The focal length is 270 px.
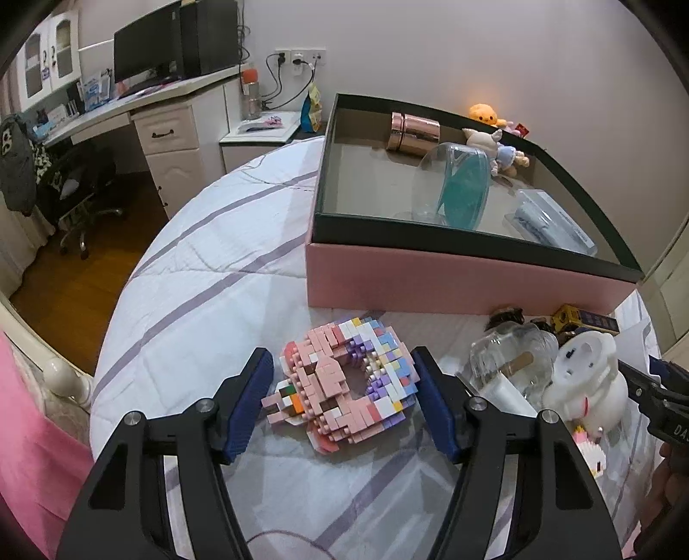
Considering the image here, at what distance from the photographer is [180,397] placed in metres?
0.10

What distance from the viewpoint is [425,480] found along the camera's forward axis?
0.09 metres

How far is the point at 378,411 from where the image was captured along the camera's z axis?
90 mm

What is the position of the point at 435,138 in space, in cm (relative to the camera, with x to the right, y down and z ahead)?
(10.1, -15.1, 23.3)

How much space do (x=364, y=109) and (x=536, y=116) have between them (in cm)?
137.4

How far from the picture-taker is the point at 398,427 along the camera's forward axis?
0.10m

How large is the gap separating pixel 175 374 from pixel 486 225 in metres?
0.24

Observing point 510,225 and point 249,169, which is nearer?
point 510,225

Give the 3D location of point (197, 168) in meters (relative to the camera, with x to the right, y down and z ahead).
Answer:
(-0.551, -0.453, 0.863)

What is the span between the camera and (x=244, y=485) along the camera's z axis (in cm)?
8.1

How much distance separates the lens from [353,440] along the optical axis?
89 mm

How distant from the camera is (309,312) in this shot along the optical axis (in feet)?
0.45

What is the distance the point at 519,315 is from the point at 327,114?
4.365 feet

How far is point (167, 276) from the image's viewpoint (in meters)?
0.14

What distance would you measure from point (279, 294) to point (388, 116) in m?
0.24

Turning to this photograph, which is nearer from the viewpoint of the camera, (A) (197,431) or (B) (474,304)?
(A) (197,431)

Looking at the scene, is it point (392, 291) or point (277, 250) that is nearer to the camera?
point (392, 291)

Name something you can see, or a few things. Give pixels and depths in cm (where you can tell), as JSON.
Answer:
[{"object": "pastel brick model", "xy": [345, 384], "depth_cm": 9.7}, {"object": "glass bottle", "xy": [513, 362]}]
